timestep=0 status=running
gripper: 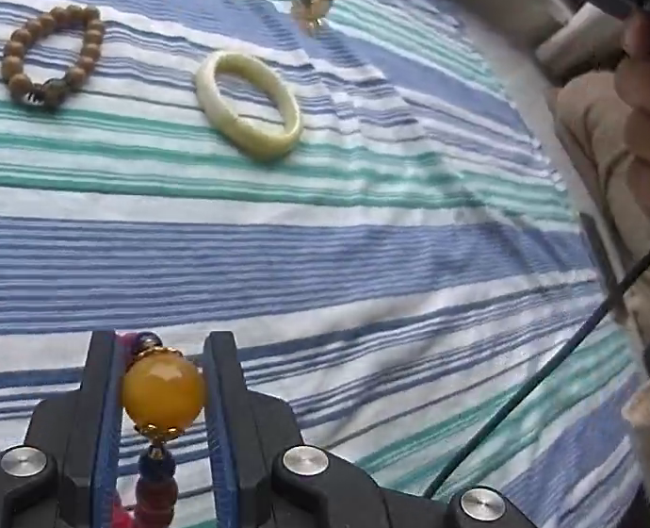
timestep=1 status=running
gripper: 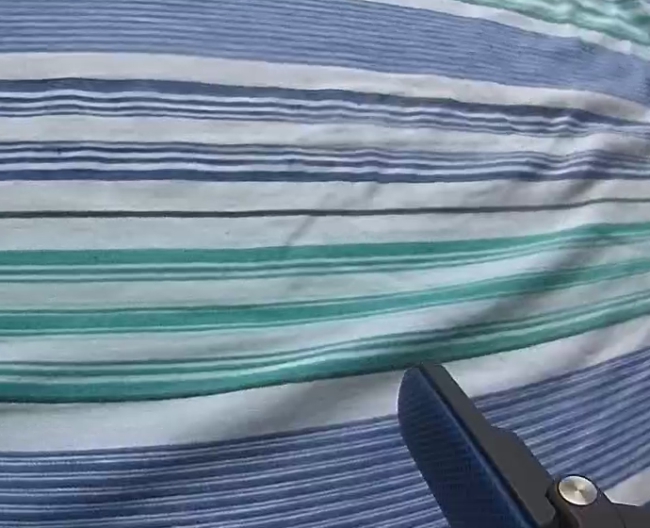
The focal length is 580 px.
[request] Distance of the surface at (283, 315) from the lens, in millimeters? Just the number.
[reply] 186
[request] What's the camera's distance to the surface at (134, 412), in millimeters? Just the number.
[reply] 154
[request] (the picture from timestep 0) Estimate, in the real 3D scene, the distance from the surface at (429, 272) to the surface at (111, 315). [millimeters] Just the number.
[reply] 246
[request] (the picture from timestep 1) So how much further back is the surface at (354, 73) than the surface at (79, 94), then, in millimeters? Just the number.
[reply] 57
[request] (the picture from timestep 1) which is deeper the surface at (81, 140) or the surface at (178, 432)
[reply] surface at (81, 140)
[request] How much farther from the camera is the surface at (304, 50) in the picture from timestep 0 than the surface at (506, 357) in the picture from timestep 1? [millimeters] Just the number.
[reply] 228
